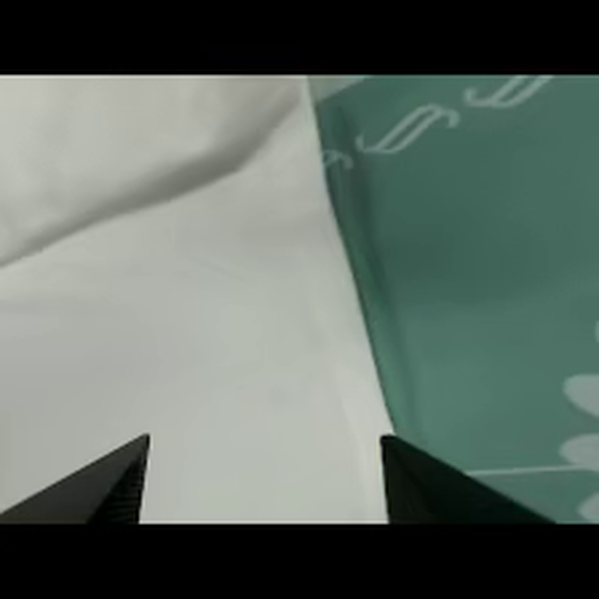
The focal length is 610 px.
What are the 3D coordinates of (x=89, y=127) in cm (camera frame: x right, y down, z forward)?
(-7.6, -9.2, 27.5)

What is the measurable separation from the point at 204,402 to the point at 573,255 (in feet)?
0.556

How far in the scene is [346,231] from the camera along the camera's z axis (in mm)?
225

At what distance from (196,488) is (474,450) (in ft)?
0.483

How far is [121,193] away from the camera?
27.8 centimetres

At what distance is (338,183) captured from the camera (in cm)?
22.1

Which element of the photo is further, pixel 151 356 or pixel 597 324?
pixel 151 356

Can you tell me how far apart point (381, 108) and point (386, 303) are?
0.068 m

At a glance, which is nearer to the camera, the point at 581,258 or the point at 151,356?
the point at 581,258

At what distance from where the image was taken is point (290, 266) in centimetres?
24.1

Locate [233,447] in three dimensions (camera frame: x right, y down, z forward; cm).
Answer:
(-1.2, 5.5, 29.0)

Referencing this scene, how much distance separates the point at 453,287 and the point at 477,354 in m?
0.025

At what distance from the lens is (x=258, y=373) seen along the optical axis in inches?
10.51

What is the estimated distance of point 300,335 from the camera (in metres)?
0.249

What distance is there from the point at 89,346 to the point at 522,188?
0.733 feet

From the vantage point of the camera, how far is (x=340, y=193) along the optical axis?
0.728 ft

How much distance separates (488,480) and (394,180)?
11.5cm

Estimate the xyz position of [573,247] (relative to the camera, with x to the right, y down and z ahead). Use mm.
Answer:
(96, -26, 189)

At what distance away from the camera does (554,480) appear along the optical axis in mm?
213

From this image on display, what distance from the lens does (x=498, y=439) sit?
219 mm

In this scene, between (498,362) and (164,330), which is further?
(164,330)
